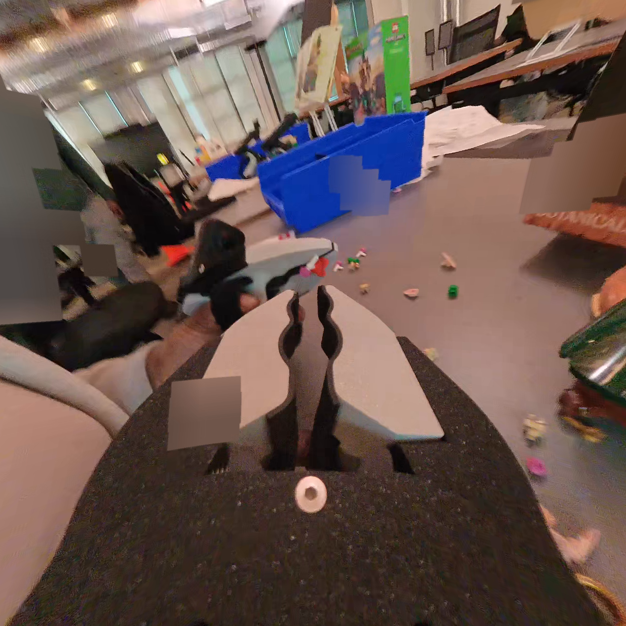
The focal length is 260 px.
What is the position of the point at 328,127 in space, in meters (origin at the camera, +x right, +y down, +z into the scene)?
(0.074, -0.900, 1.275)

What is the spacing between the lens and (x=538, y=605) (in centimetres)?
3.8

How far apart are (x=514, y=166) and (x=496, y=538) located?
21.37 inches

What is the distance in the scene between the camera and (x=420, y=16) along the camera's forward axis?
14.390ft

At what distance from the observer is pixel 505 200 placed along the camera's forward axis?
34.4 cm

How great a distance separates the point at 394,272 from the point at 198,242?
213mm

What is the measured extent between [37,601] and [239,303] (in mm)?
147

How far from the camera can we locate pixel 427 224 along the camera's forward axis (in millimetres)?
363

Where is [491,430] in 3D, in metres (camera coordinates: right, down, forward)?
(0.044, 0.029, 0.065)

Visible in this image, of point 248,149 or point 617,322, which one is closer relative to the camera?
point 617,322

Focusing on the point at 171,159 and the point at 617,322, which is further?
the point at 171,159

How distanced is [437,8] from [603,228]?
6.731 metres

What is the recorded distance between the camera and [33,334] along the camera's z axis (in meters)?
0.828

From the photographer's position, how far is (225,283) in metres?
0.183

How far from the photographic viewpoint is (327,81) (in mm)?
853

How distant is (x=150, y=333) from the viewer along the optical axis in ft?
3.135

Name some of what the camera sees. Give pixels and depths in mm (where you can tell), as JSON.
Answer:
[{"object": "grey tabletop", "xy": [457, 338], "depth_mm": 208}, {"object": "blue bin", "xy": [372, 152]}]

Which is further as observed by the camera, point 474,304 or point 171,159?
point 171,159
